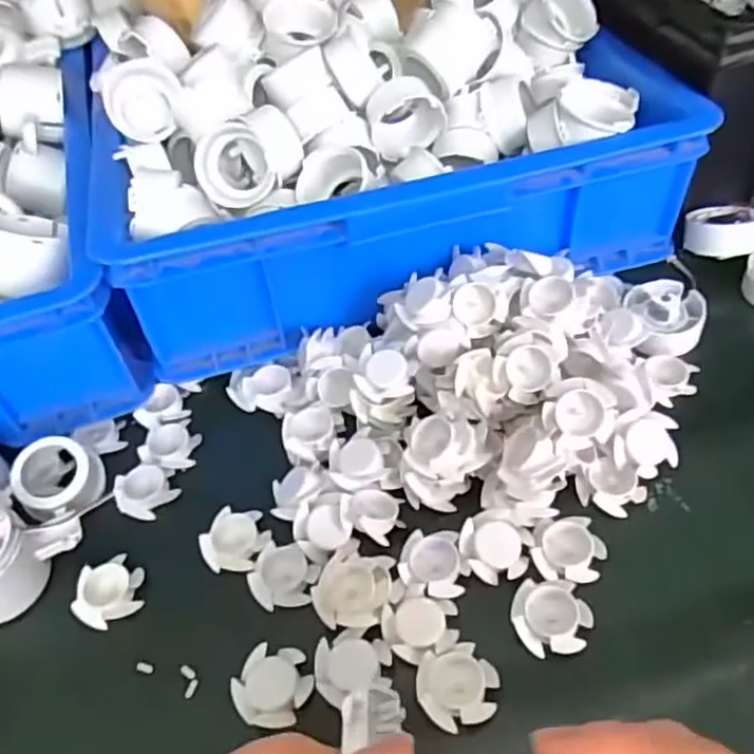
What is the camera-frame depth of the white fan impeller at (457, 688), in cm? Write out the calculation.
Edges: (455, 644), (455, 734)
True size parallel to the image plane ≈ 4.6 cm
Apparent size = 734 - 644 = 90 px
Focal length ≈ 700 px
Distance from the camera = focal length * true size / apparent size = 700 * 4.6 / 90 = 35.8 cm
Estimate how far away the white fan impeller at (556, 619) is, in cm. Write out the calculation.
Edges: (510, 619), (593, 619)
True size parallel to the image plane ≈ 4.5 cm
Apparent size = 593 - 510 = 83 px
Distance from the camera = focal length * true size / apparent size = 700 * 4.5 / 83 = 38.0 cm
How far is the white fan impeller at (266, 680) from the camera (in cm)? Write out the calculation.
Edges: (265, 642), (265, 729)
True size parallel to the image plane ≈ 4.7 cm
Apparent size = 729 - 642 = 87 px
Distance from the camera = focal length * true size / apparent size = 700 * 4.7 / 87 = 37.8 cm
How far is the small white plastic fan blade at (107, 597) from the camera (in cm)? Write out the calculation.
Edges: (107, 561), (107, 629)
True size parallel to the image plane ≈ 4.1 cm
Apparent size = 629 - 561 = 68 px
Distance from the camera = focal length * true size / apparent size = 700 * 4.1 / 68 = 42.2 cm
